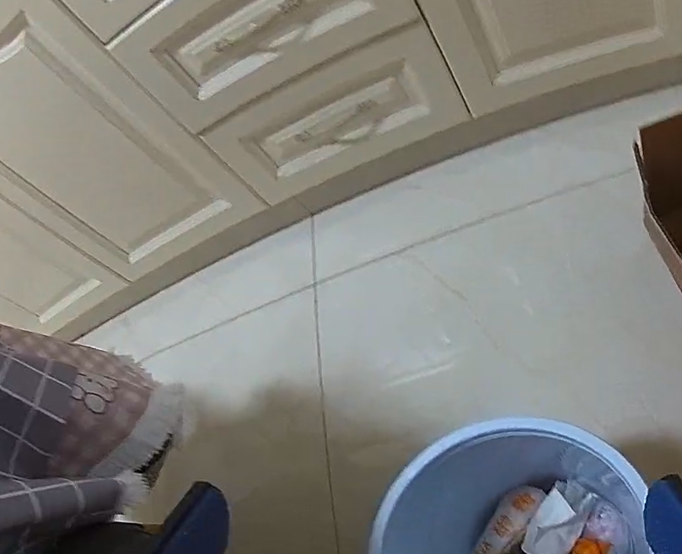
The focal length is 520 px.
1. How far apart are pixel x=308, y=416 and pixel x=247, y=449 in real space, point to point?
Approx. 136 millimetres.
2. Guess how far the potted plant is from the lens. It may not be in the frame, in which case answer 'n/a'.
n/a
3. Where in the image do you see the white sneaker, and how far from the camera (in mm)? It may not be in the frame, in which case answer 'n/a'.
n/a
4. Point to the cardboard box. It may not be in the frame, in which case answer 'n/a'.
x=677, y=172
5. Find which of pixel x=434, y=4 and pixel x=201, y=153 lies farther from the camera.
Pixel x=201, y=153.
